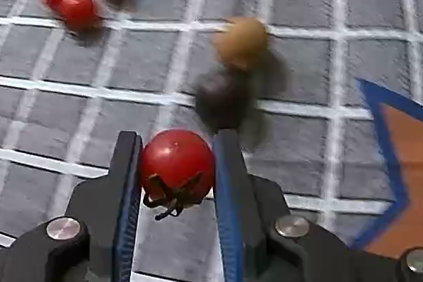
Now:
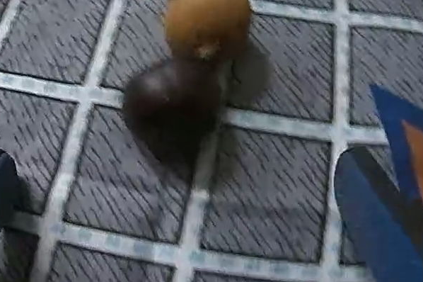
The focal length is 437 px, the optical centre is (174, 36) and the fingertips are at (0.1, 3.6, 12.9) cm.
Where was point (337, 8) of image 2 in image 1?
[335, 27]
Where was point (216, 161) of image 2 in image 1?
[255, 134]
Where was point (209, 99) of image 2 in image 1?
[246, 96]
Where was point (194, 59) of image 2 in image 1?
[236, 71]
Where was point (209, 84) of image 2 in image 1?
[246, 86]
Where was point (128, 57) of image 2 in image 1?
[194, 72]
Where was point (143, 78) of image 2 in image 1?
[204, 86]
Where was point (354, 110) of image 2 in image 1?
[346, 97]
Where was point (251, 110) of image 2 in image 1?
[273, 100]
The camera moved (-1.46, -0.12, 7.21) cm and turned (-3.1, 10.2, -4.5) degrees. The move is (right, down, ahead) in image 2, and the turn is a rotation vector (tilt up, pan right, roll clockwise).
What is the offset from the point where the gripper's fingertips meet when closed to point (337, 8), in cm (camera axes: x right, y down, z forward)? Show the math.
Same point in image 1: (335, 27)
Lens distortion: small
Corrected for the turn = (335, 27) rotated by (3.1, -10.2, 4.5) degrees = (253, 13)
Disparity in x = 253 - 337 = -84 px
Pixels from centre = 253 - 174 = 79 px
Depth = (focal length · move right - pixels from centre · move ahead) / disparity = (437 · (-1.46) - 79 · 7.21) / (-84) = (-638.02 - 569.59) / (-84) = -1207.61 / (-84) = 14.4 cm
Right of the camera ≈ 5.7 cm
Down from the camera ≈ -1.0 cm
Offset = (right, down, depth) - fingertips = (5.7, -1.0, 14.4) - (0.1, 3.6, 12.9) = (5.6, -4.6, 1.5) cm
Between the fingers? no
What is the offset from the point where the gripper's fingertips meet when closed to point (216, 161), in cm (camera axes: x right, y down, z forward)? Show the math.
Same point in image 1: (255, 134)
Lens distortion: small
Corrected for the turn = (255, 134) rotated by (3.1, -10.2, 4.5) degrees = (169, 111)
Disparity in y = 111 - 161 = -50 px
Pixels from centre = 111 - 36 = 75 px
Depth = (focal length · move down - pixels from centre · move ahead) / disparity = (437 · (-0.12) - 75 · 7.21) / (-50) = (-52.44 - 540.75) / (-50) = -593.19 / (-50) = 11.9 cm
Right of the camera = (x - centre x) · depth / focal length = (216 - 174) · 11.9 / 437 = 1.1 cm
Down from the camera = (y - centre y) · depth / focal length = (161 - 36) · 11.9 / 437 = 3.4 cm
Offset = (right, down, depth) - fingertips = (1.1, 3.4, 11.9) - (0.1, 3.6, 12.9) = (1.0, -0.2, -1.0) cm
Between the fingers? yes
